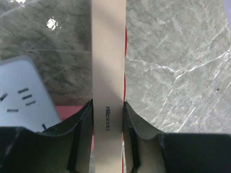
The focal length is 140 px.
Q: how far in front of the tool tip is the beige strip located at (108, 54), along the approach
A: 1.3 centimetres
